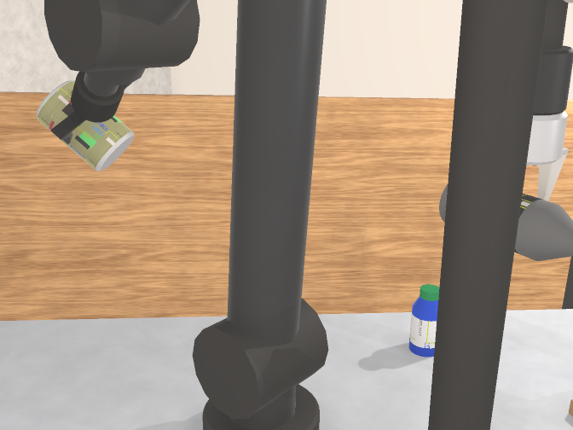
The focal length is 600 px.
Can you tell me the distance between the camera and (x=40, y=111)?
0.812 m

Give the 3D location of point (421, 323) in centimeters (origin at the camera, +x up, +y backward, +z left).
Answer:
(-16.1, -88.0, -20.1)

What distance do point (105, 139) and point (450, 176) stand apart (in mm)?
589

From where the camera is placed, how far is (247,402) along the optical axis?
643mm

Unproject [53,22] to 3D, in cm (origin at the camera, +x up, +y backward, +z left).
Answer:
(19.6, -62.5, 23.7)

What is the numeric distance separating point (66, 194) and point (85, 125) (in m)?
0.363

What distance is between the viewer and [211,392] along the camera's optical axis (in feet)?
2.251

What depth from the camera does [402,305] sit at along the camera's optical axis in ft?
4.084

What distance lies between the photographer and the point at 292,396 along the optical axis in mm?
698

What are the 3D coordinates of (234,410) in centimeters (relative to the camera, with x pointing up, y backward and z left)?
(-21.5, -66.3, 5.6)

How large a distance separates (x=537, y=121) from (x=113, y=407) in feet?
2.019

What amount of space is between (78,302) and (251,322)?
683 millimetres

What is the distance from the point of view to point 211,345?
2.179 ft

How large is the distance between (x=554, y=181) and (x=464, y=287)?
0.398 m

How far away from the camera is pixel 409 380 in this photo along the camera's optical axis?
0.836 metres

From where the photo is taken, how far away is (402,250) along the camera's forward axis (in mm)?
1204

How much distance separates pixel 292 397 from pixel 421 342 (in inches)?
10.76

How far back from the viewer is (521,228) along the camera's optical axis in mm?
635
